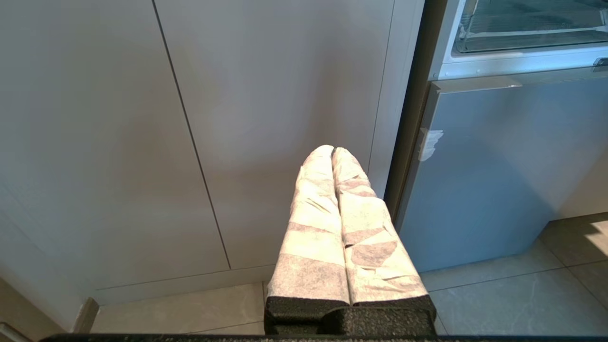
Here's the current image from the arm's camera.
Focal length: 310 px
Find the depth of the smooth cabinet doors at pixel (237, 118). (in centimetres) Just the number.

71.1

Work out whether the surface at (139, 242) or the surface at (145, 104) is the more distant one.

surface at (139, 242)

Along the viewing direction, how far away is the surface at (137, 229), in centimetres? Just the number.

87.2

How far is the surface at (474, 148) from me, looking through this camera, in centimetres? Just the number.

81.1

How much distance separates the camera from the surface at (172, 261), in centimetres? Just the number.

99.2

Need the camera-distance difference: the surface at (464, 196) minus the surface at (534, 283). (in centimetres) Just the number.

-27.4

